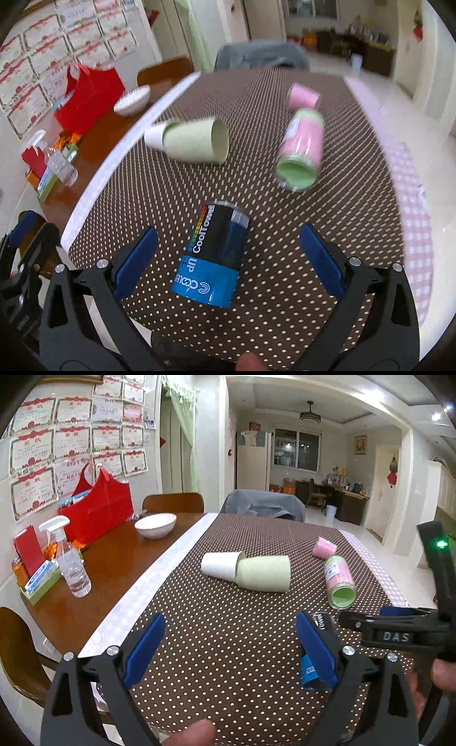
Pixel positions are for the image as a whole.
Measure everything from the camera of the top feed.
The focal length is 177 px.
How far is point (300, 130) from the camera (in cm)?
23.8
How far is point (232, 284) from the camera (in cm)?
15.5
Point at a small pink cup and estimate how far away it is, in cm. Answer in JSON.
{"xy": [302, 96], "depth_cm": 33.0}
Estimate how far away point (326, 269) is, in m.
0.072
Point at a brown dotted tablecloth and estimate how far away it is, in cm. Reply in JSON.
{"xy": [285, 214], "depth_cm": 23.3}
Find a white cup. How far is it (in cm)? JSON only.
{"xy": [152, 136], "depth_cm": 33.4}
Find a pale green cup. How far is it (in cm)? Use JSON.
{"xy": [197, 141], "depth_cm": 26.9}
